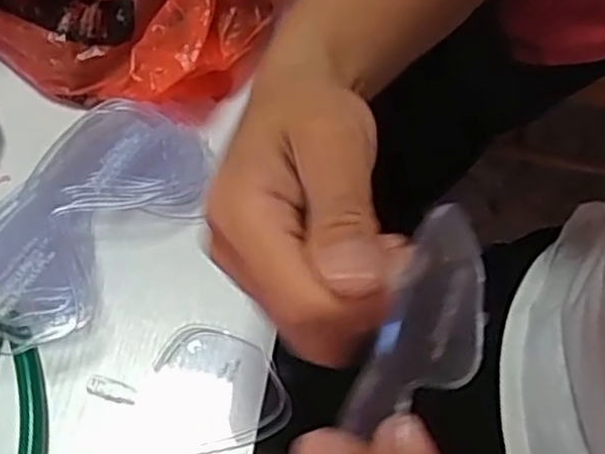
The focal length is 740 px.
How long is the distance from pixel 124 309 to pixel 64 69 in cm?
14.8

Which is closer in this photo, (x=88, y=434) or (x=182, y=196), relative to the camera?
(x=88, y=434)

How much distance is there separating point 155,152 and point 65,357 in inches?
4.60

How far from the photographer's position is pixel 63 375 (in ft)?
1.17

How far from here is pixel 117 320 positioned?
0.38 m

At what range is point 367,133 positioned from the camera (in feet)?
0.78

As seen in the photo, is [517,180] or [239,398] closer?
[239,398]

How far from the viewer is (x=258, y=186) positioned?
23.0 centimetres

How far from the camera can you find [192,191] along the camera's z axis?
0.40m

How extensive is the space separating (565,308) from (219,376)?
0.21 metres

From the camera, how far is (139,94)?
1.336 feet

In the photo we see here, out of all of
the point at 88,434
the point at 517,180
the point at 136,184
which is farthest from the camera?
the point at 517,180

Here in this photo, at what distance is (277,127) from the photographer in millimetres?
238

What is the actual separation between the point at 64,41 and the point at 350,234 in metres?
0.27

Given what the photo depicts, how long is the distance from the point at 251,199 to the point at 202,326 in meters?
0.16

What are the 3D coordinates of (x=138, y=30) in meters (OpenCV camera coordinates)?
(-0.093, -0.111, 0.412)

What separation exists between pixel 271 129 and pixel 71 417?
7.63 inches

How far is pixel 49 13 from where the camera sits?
1.383ft

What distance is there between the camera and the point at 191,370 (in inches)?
14.37

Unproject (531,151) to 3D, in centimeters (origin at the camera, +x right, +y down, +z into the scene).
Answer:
(35.4, -11.7, 117.8)

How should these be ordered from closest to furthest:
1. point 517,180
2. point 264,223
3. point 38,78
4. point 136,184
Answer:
point 264,223, point 136,184, point 38,78, point 517,180

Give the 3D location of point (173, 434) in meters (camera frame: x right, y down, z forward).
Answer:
(-0.062, 0.099, 0.349)

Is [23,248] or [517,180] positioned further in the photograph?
[517,180]
